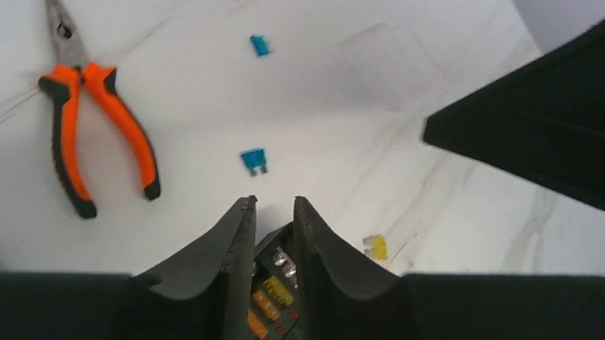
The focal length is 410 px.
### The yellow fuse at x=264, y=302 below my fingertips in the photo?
Yes.

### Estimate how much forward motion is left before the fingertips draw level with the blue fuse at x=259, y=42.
21.0cm.

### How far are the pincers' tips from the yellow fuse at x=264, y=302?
10.5cm.

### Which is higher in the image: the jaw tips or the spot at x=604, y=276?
The jaw tips.

